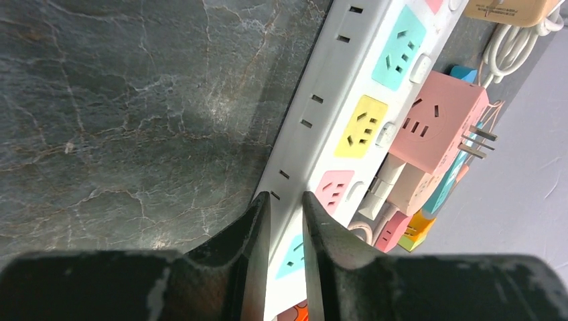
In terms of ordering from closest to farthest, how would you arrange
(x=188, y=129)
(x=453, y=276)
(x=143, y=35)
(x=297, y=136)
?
1. (x=453, y=276)
2. (x=143, y=35)
3. (x=188, y=129)
4. (x=297, y=136)

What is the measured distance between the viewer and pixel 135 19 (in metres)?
0.09

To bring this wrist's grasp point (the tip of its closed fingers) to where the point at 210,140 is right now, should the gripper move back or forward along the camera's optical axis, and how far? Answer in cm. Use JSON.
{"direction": "back", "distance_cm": 2.2}

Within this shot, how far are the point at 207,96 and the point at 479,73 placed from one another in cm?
36.9

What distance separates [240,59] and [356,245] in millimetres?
84

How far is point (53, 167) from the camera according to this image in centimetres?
9.0

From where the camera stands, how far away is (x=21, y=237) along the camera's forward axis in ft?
0.31

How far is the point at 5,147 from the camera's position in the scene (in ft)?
0.26

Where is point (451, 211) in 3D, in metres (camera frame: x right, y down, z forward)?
(0.427, 0.133, 0.755)

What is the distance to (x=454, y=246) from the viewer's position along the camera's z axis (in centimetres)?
74.1

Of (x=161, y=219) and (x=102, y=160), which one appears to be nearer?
(x=102, y=160)

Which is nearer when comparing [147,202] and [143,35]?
[143,35]

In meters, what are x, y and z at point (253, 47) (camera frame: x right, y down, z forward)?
(-0.015, -0.047, 0.120)

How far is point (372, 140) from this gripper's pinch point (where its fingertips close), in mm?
61

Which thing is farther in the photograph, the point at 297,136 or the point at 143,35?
the point at 297,136

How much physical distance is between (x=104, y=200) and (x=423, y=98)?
182 mm

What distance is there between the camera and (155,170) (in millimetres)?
116

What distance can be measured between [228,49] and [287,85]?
0.04 m

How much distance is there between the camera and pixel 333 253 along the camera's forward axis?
0.07 m

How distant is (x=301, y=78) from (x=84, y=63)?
9.3 centimetres

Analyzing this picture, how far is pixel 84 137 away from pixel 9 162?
0.02 metres

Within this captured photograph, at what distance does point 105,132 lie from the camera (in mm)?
96

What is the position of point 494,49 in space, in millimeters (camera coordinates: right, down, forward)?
(224, -122, 311)

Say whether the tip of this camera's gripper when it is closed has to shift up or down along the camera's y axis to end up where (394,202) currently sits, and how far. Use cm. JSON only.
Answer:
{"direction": "down", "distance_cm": 3.0}

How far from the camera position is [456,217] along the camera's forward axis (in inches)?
29.41

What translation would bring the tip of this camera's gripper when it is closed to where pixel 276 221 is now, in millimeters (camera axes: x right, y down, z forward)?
(-4, 13, 3)

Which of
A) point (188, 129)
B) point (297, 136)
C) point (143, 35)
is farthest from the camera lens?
point (297, 136)
